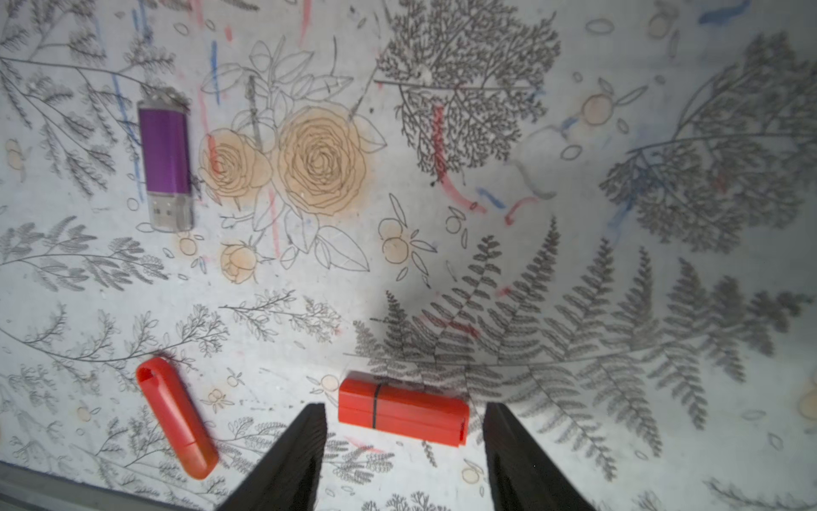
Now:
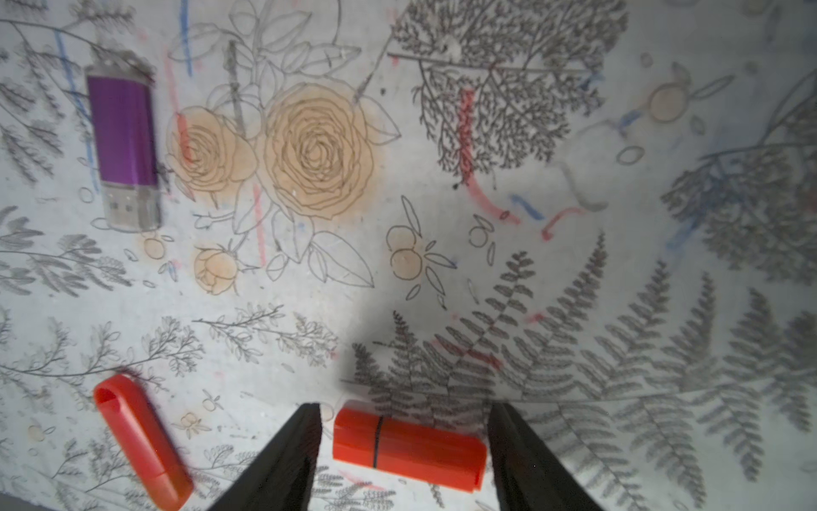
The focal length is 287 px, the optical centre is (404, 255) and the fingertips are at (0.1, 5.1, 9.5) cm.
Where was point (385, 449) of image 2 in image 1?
[383, 414]
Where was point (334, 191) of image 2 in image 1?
[334, 192]
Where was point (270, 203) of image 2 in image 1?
[283, 204]
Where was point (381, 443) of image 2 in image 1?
[379, 409]
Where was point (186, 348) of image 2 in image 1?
[213, 331]
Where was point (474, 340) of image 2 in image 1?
[455, 313]
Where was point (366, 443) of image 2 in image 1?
[367, 409]
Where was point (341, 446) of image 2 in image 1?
[345, 410]
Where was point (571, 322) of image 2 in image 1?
[534, 293]
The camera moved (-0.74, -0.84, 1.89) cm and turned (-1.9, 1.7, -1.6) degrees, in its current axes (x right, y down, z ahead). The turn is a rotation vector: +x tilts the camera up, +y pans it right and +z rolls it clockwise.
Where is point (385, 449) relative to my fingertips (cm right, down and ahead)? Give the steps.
Same point in image 1: (383, 414)
Lens distortion: small
With the camera's turn undone = (383, 414) rotated by (1.9, -1.7, 1.6) degrees = (371, 401)
Parallax in y = 401 - 449 = -48 px
Pixels from centre = 401 - 255 = 146 px
Depth = (focal length × move down - pixels from centre × move ahead) / parallax = (287 × (-0.84) - 146 × 1.89) / (-48) = (-241.08 - 275.94) / (-48) = -517.02 / (-48) = 10.8 cm
Right of the camera ≈ -0.7 cm
Down from the camera ≈ 6.8 cm
Offset = (right, down, depth) - fingertips = (-0.7, 6.8, 10.8) - (0.1, 5.1, 9.5) = (-0.8, 1.7, 1.3) cm
Would closing now pinch that exact spot? no
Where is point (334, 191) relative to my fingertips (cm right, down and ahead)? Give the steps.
Same point in image 1: (334, 192)
Lens distortion: small, but non-square pixels can throw off triangulation
Estimated depth ≈ 9.4 cm
Right of the camera ≈ -2.3 cm
Down from the camera ≈ -1.9 cm
Offset = (right, down, depth) - fingertips = (-2.3, -1.9, 9.4) - (0.1, 5.1, 9.5) = (-2.4, -7.0, -0.1) cm
Would closing now pinch that exact spot? no
